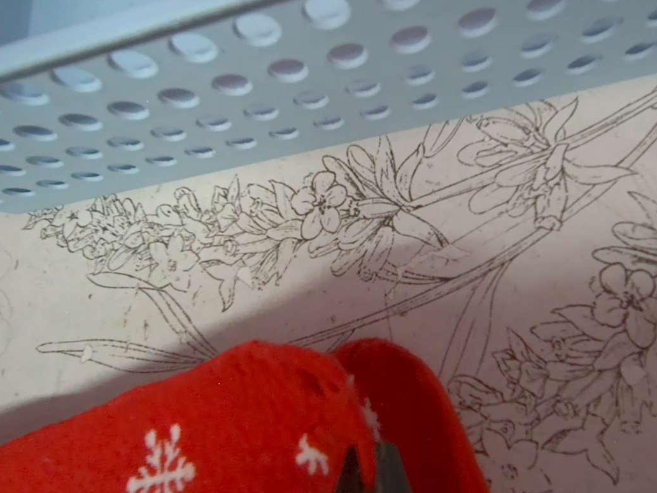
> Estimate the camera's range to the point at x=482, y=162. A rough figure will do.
Around 5 in.
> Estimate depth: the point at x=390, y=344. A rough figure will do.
5 in from the camera.
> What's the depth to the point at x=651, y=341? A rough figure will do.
Maybe 4 in.
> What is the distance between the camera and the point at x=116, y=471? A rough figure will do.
I'd say 5 in.
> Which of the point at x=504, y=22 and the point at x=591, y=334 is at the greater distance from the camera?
Farther: the point at x=591, y=334
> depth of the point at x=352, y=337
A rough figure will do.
Roughly 6 in from the viewpoint.
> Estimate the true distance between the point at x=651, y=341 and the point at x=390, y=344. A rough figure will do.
About 3 in.
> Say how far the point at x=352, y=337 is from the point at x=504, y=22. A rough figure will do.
The distance is about 4 in.
